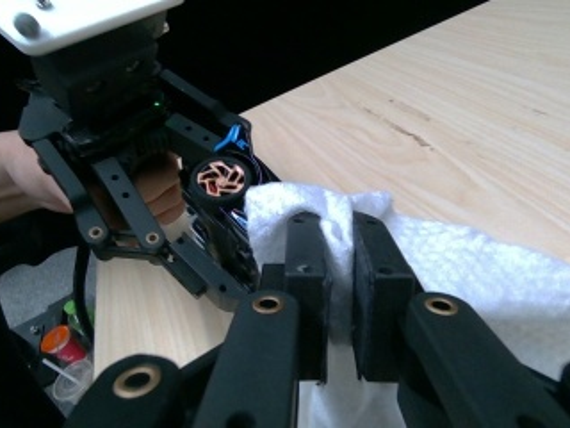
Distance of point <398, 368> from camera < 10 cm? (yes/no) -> yes
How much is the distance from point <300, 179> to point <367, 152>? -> around 58 mm
